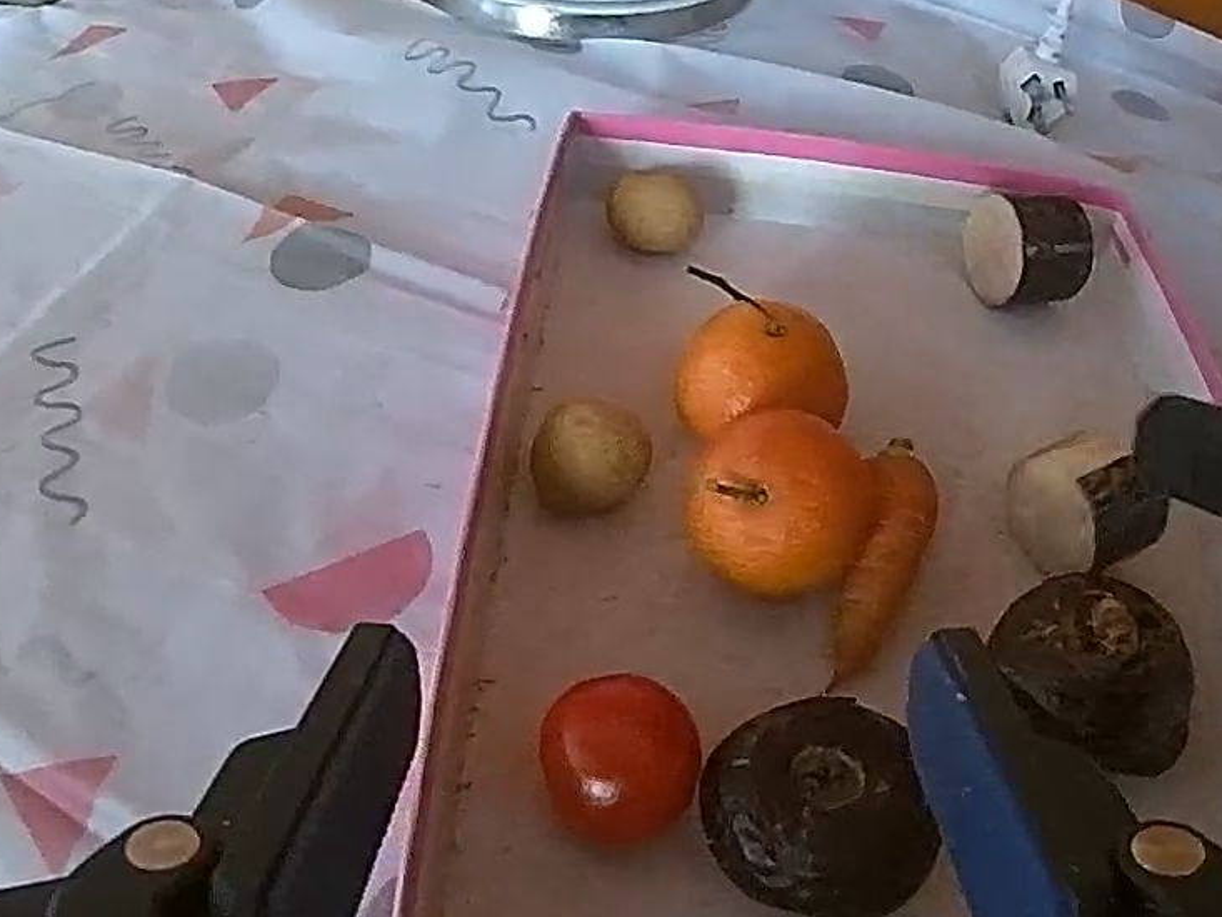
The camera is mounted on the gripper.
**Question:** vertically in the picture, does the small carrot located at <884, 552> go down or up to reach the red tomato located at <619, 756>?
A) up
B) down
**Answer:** B

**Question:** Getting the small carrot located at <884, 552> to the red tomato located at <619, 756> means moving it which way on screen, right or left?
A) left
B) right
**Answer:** A

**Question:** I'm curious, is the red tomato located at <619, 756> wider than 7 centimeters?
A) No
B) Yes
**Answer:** A

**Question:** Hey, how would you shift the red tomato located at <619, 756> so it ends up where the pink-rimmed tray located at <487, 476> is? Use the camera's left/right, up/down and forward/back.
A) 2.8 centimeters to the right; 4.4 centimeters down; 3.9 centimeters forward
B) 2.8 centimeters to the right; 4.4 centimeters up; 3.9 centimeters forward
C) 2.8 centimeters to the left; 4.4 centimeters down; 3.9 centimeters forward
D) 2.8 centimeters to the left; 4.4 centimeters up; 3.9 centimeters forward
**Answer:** D

